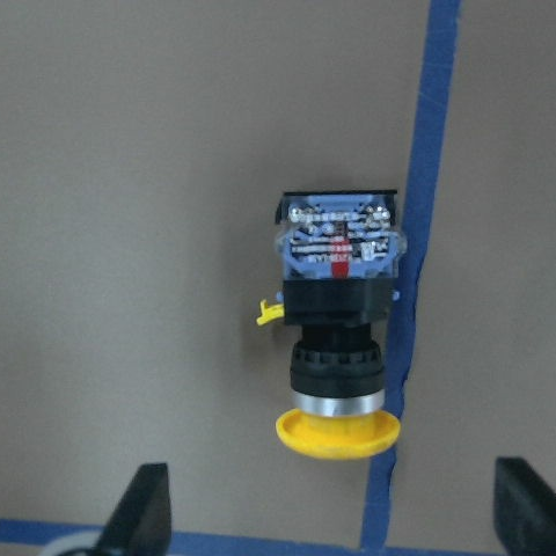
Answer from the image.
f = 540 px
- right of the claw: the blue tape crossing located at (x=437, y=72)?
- yes
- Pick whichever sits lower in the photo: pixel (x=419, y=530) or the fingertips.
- Pixel (x=419, y=530) is lower in the photo.
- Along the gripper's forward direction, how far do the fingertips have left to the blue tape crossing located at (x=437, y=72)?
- The forward offset of the blue tape crossing located at (x=437, y=72) from the gripper's fingertips along the gripper's axis is 2.3 cm.
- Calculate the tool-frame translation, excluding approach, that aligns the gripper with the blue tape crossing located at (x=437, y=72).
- To line the gripper up with the blue tape crossing located at (x=437, y=72) in its own frame, it should move 3.5 cm right and 12.2 cm up.
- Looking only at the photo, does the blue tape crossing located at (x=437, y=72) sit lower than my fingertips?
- No.
